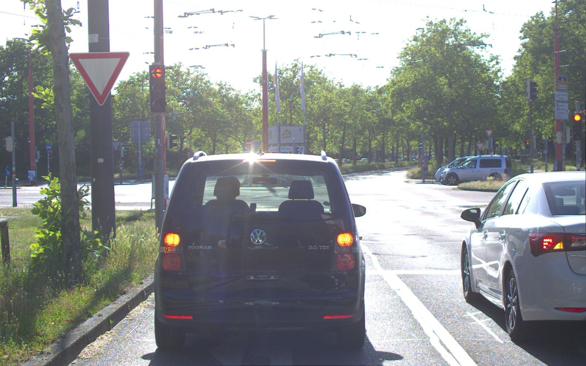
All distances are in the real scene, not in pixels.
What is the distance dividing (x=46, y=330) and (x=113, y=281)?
3688mm

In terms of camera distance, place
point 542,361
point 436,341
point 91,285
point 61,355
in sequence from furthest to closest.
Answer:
point 91,285
point 436,341
point 542,361
point 61,355

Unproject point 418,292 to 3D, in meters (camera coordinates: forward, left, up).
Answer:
(12.69, -1.55, -1.36)

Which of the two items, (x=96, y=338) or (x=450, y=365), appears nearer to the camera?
(x=450, y=365)

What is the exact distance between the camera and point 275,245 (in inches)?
314

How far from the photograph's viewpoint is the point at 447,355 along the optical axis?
847 cm

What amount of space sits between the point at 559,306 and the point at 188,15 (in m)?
19.0

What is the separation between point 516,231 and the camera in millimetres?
9168

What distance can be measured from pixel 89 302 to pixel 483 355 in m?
4.08

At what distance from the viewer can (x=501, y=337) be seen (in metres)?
9.37

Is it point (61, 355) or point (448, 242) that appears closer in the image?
point (61, 355)

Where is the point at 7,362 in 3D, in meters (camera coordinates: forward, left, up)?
(7.26, 1.97, -1.27)

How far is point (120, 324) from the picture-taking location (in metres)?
9.75

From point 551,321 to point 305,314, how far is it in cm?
200

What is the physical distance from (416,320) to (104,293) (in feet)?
10.8

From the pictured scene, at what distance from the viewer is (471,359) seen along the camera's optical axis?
27.1ft

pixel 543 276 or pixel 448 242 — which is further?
pixel 448 242

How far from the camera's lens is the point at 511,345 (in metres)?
8.82

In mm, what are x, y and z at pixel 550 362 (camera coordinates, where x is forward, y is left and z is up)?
(8262, -2047, -1437)

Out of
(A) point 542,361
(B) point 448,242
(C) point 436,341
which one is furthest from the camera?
(B) point 448,242

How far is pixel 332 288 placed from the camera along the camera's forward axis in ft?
26.7

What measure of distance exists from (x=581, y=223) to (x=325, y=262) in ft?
7.04

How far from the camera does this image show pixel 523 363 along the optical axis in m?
8.08
